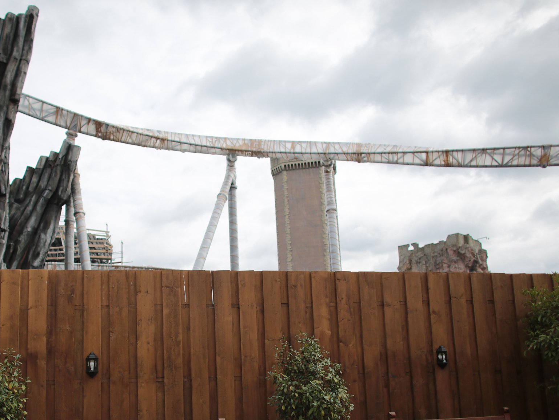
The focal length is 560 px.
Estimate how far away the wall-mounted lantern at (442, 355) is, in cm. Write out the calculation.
Endpoints: (440, 345), (442, 368)
Physical size ≈ 35.3 cm
Size in pixels = sqrt((442 - 440)^2 + (368 - 345)^2) = 23 px
Distance from the camera = focal length * physical size / size in pixels = 560 * 35.3 / 23 = 859.5 cm
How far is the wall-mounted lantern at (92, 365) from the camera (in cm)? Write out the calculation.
Endpoints: (91, 351), (91, 377)
Physical size ≈ 35.3 cm
Size in pixels = 377 - 351 = 26 px
Distance from the camera = focal length * physical size / size in pixels = 560 * 35.3 / 26 = 760.3 cm
